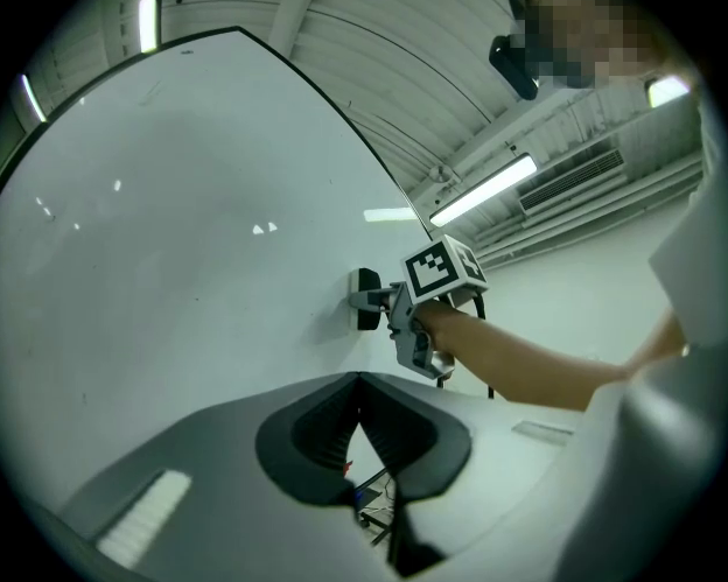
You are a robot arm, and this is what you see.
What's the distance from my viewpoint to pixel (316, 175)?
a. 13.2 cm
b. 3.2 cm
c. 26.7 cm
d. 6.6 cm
c
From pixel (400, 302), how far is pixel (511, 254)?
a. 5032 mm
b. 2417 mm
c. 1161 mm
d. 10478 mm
b
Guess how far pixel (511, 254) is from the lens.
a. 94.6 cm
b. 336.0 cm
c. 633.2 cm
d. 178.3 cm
d
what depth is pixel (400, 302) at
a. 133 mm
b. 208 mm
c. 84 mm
b
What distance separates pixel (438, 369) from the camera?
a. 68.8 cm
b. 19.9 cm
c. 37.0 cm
b
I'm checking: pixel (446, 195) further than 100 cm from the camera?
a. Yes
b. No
a
